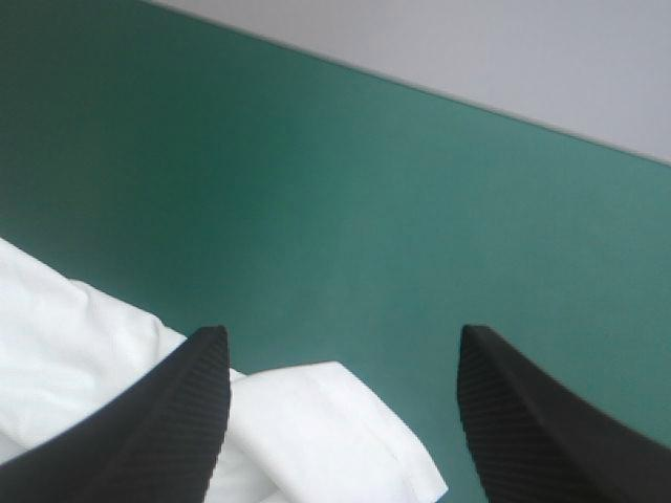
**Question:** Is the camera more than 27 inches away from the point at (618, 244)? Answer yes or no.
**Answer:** no

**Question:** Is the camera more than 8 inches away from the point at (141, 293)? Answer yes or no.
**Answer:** yes

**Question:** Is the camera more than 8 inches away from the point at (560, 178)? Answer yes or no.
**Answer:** yes

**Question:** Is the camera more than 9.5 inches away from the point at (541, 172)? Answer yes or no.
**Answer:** yes

